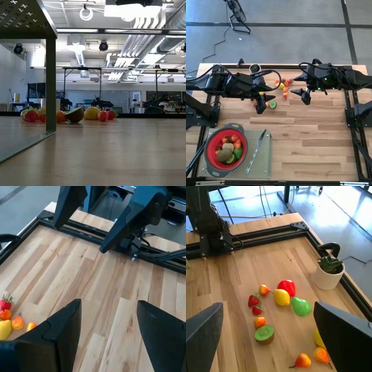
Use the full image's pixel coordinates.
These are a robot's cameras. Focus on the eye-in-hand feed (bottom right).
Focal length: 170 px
How far laterally do the gripper fingers have to travel to be aligned with the fruit at (281,296)?
0.062 metres to the right

